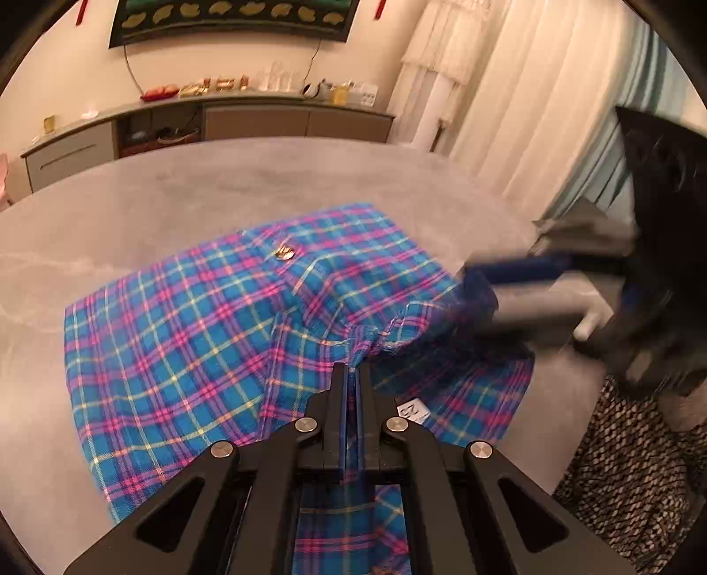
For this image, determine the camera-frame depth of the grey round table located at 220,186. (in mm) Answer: 306 millimetres or so.
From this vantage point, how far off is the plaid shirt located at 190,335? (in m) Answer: The plaid shirt located at 190,335 sits about 0.130 metres away.
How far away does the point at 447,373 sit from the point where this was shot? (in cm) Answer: That's 15.3 centimetres.
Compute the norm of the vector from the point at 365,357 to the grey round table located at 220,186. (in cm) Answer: About 30.0 centimetres, straight-line.
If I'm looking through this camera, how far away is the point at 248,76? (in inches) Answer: About 45.5 inches.
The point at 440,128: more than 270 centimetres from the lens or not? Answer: No.
